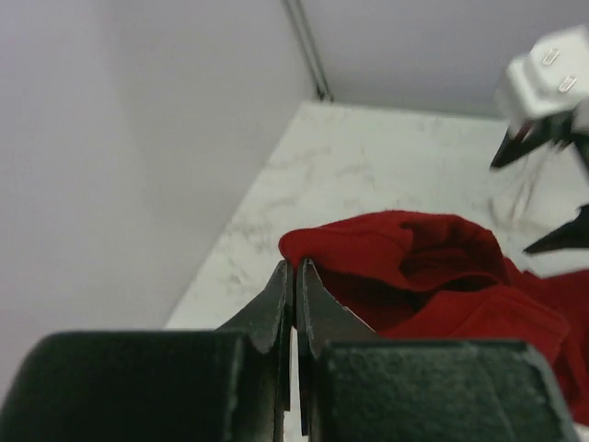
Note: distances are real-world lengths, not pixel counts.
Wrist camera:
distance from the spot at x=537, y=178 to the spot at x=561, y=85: 42.8 cm
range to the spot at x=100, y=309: 54.5 cm
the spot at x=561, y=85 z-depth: 18.5 cm
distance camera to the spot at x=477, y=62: 64.5 cm
